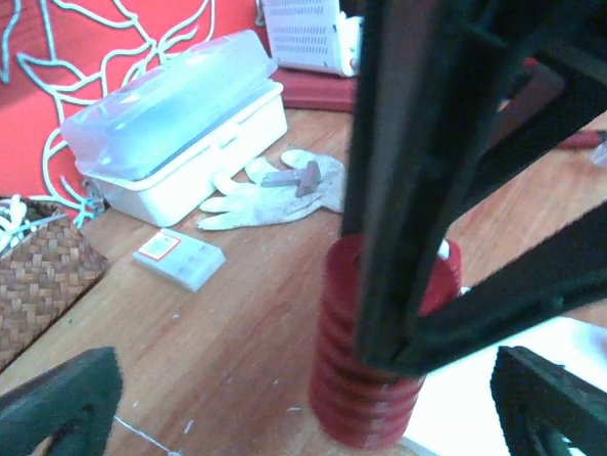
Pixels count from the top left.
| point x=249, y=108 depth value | 20.6 in |
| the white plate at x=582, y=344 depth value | 9.6 in |
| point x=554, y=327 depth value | 10.1 in |
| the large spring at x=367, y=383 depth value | 3.4 in |
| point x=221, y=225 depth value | 17.8 in |
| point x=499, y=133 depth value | 3.9 in |
